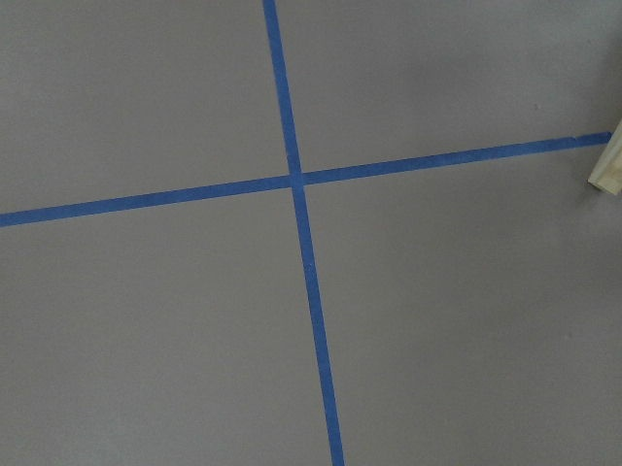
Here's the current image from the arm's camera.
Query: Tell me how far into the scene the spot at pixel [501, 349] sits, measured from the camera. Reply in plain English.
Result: 37.2 centimeters.
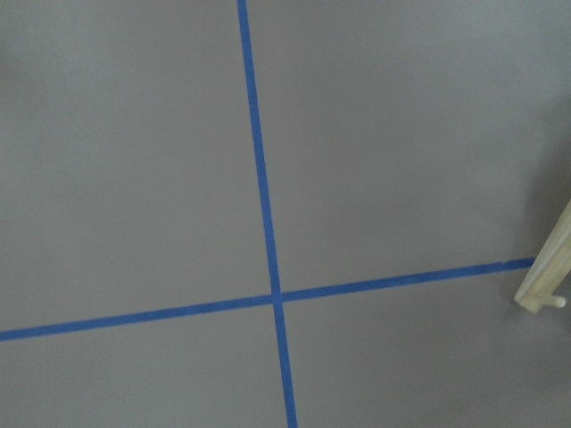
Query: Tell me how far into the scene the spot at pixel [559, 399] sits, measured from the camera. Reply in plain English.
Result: 40.9 centimeters.
